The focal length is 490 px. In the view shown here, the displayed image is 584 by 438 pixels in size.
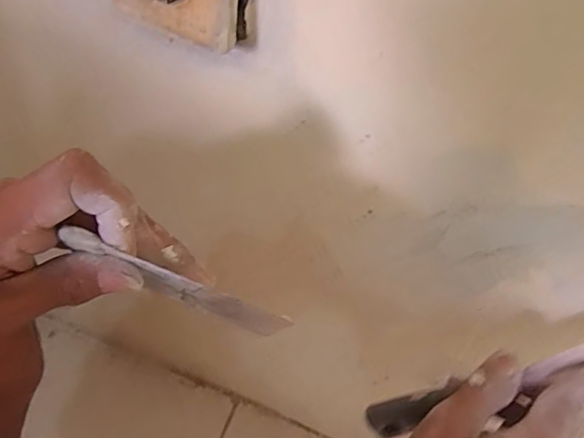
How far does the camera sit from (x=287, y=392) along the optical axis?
624 millimetres

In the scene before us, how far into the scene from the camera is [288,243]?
0.407 metres

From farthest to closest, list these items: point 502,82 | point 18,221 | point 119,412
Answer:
point 119,412
point 502,82
point 18,221

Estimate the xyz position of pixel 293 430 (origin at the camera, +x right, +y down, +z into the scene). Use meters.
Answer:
(0.001, 0.276, 0.665)

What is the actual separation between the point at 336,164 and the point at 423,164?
0.183 feet

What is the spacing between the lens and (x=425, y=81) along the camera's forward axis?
26.5cm

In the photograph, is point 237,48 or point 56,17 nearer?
point 237,48

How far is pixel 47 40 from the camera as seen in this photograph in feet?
2.615

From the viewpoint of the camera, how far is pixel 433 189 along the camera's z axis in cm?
30.5

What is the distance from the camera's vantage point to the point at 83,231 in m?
0.200

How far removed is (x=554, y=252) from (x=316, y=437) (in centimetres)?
46.1

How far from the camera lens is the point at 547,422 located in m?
0.274

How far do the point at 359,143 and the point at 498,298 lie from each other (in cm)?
15.4

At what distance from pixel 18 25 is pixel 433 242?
0.764 m

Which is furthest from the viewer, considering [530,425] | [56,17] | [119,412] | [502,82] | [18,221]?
[56,17]

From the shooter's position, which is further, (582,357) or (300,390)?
(300,390)

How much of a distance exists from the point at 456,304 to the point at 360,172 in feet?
0.443

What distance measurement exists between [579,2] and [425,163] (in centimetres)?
11.2

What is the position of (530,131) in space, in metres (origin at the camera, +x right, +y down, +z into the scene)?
(0.124, -0.046, 0.256)

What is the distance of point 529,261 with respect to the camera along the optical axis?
319 millimetres

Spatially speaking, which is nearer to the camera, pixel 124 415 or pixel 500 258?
pixel 500 258

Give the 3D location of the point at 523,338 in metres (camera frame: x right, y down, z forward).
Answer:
(0.169, 0.086, 0.370)

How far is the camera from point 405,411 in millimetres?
337
